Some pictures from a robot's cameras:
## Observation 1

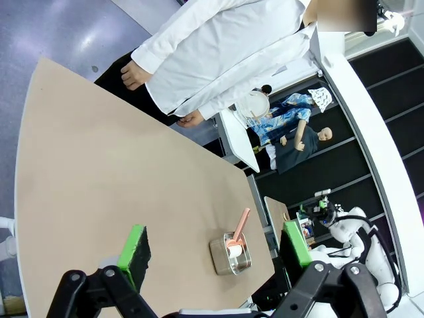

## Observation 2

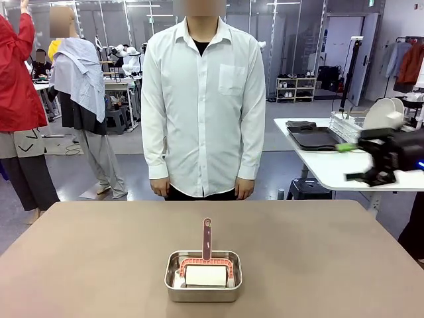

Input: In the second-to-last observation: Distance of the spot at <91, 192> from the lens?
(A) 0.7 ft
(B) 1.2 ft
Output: B
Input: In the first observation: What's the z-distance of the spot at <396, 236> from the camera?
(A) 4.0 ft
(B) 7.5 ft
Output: B
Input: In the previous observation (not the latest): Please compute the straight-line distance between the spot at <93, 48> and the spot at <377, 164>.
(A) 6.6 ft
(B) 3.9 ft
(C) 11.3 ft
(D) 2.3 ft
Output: C
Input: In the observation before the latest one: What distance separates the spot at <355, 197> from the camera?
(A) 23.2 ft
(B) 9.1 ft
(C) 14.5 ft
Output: B
